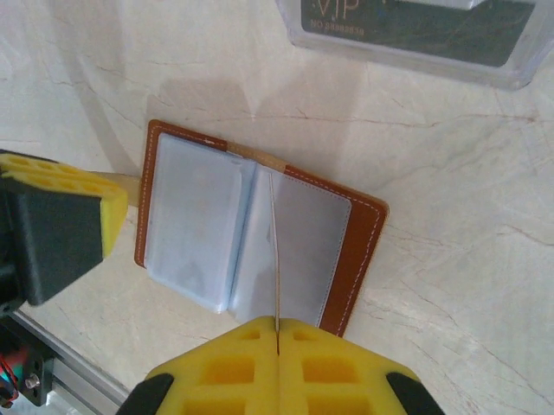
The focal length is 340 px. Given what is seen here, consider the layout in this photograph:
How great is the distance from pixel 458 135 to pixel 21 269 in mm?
202

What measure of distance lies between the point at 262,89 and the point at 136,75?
0.091m

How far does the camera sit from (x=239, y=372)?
0.071 meters

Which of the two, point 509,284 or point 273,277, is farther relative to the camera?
point 273,277

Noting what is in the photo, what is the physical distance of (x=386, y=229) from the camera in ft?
0.554

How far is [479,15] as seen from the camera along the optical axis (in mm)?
129

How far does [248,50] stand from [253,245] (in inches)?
4.13

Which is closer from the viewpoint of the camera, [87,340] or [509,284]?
[509,284]

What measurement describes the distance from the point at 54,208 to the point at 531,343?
0.220 m

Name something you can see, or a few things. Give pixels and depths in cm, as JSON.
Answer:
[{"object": "thin pale credit card", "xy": [276, 259], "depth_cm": 18.5}, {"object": "dark credit card", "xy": [415, 22], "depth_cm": 14.1}]

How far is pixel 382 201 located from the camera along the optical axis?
0.546 ft

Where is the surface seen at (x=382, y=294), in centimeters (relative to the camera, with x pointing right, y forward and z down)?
(5.7, 17.6, 4.5)

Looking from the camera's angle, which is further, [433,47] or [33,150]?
[33,150]

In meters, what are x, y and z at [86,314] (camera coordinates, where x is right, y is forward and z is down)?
(-0.161, 0.290, 0.091)

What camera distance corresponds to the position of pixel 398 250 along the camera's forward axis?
168 mm

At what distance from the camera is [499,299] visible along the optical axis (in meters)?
0.154

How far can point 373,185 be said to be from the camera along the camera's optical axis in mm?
167

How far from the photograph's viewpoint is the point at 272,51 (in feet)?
0.575
